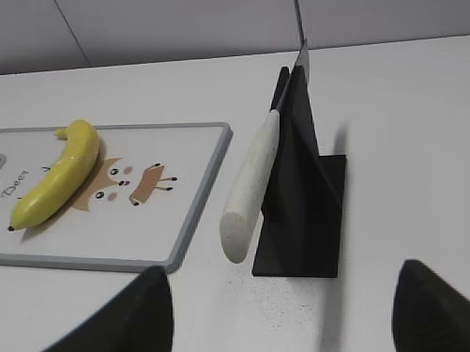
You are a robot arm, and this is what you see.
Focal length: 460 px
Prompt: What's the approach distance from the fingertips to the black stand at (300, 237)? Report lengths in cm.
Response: 25.2 cm

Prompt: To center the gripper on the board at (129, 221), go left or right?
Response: Left

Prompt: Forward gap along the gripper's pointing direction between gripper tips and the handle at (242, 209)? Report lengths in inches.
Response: 5.7 in

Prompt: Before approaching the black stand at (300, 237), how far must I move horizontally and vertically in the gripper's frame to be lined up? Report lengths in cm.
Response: Right: 1.8 cm; down: 12.1 cm

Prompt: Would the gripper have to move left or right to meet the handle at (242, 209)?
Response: Left

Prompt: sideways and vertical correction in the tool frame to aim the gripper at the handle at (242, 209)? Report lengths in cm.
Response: Left: 2.2 cm; down: 4.3 cm

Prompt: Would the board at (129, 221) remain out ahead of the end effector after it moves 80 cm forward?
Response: No

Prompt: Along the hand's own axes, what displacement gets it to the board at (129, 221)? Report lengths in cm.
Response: Left: 16.0 cm; down: 15.1 cm; forward: 34.7 cm

